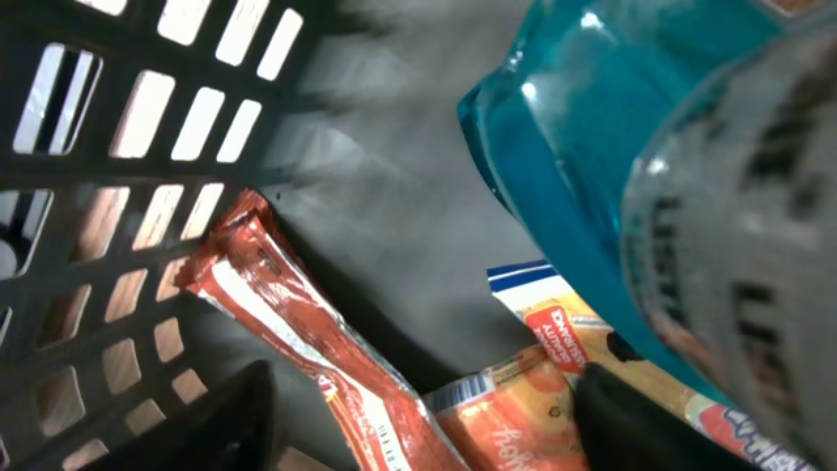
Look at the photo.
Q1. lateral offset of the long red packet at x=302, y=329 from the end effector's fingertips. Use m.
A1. 0.047 m to the left

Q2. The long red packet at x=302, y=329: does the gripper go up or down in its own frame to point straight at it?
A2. down

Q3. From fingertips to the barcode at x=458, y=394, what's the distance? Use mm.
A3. approx. 94 mm

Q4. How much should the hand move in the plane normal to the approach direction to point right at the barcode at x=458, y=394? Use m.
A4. 0.016 m to the right, 0.068 m down

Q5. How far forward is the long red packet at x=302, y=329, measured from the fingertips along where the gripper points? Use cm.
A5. approx. 6.5 cm

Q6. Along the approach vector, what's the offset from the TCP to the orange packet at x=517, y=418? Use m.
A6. approx. 0.051 m

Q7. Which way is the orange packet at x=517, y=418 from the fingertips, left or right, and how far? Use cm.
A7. 4.0 cm to the right

